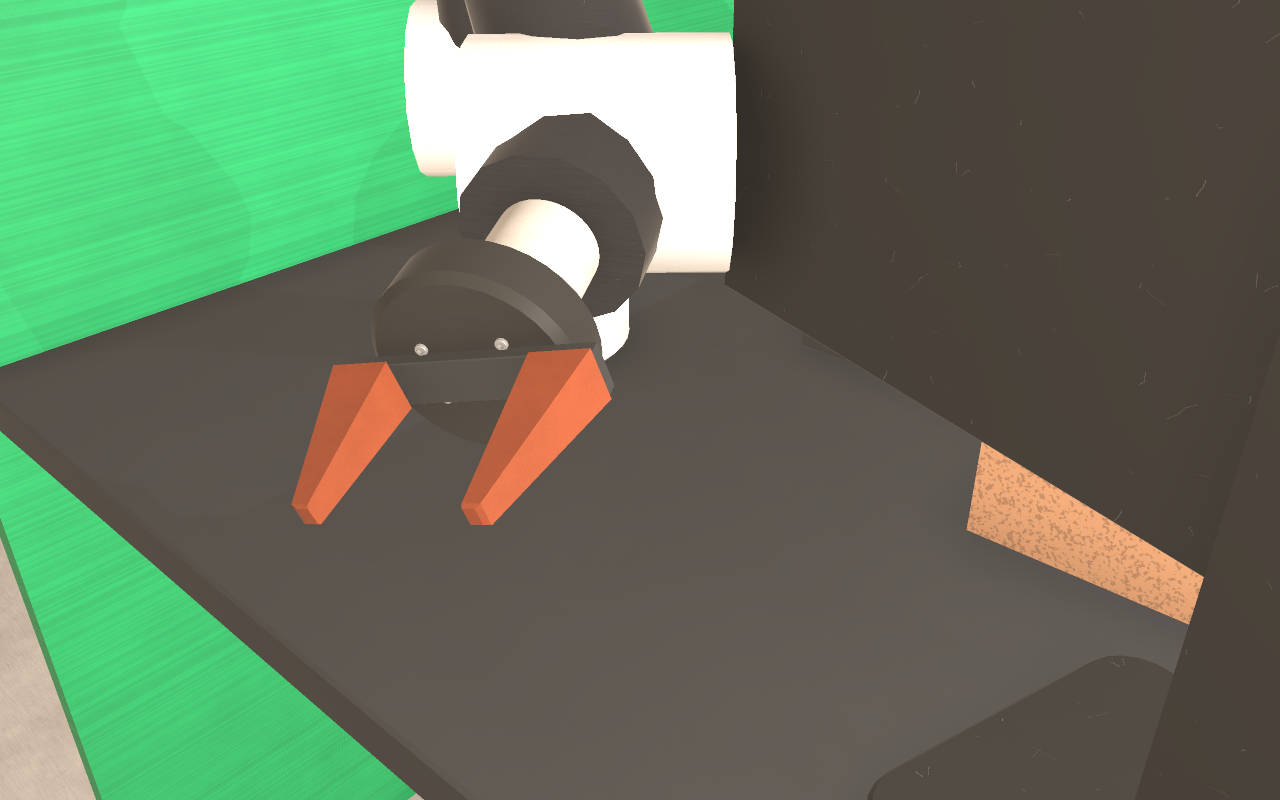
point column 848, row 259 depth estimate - 47.5 centimeters.
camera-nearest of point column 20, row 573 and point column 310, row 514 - Point column 310, row 514.
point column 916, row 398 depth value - 46.2 centimeters.
